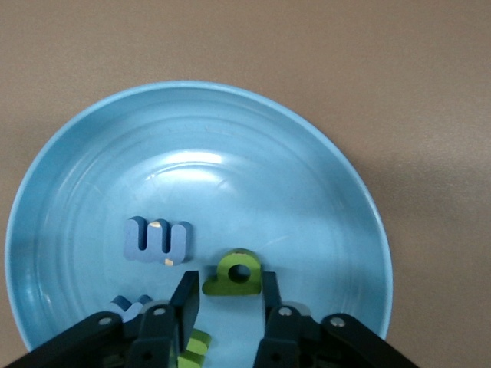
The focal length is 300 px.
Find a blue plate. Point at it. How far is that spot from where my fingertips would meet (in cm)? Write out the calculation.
Where the fingertips would meet: at (229, 299), depth ≈ 16.4 cm
Blue plate: at (212, 156), depth ≈ 16.2 cm
Forward = object depth − fingertip depth = 16.2 − 16.4 = -0.2 cm
Right of the fingertips ≈ -0.9 cm
Down from the fingertips ≈ -7.9 cm
Distance = √(forward² + right² + down²) = √((-0.2)² + (-0.9)² + (-7.9)²) = 8.0 cm
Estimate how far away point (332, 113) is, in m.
0.158
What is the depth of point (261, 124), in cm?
14.7
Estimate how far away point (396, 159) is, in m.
0.158
